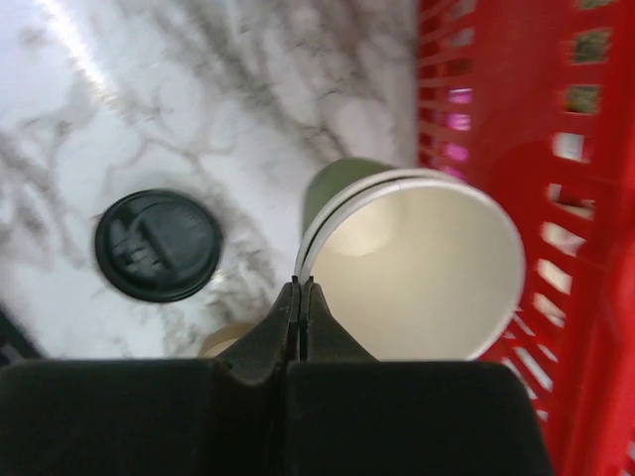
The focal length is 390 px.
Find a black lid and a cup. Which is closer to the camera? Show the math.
Black lid: pixel (157, 240), depth ≈ 30.5 cm
Cup: pixel (413, 255), depth ≈ 20.8 cm
Comparison: 20.8 < 30.5
Closer to the camera: cup
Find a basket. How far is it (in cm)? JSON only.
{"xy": [526, 111], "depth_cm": 15.7}
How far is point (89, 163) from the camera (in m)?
0.295
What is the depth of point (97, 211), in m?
0.308
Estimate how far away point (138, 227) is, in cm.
29.8
